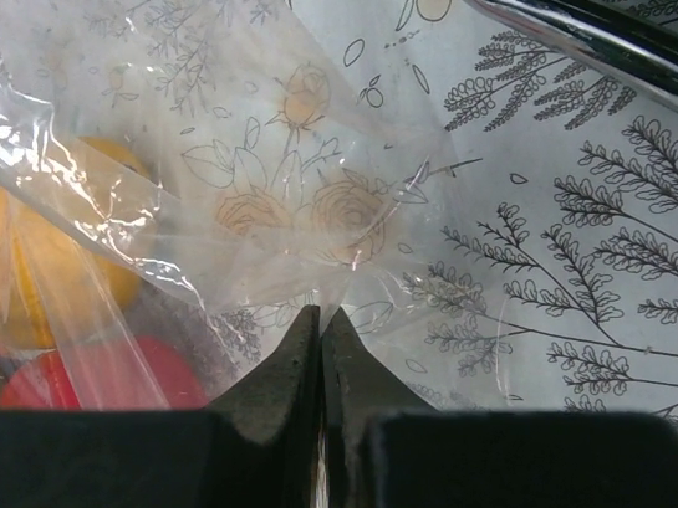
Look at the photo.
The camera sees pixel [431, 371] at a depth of 16.2 cm.
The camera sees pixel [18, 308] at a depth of 21.7 cm.
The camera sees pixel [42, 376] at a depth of 22.0 cm.
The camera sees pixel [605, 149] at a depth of 12.1 cm.
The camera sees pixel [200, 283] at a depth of 20.7 cm.
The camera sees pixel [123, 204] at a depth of 21.3 cm.
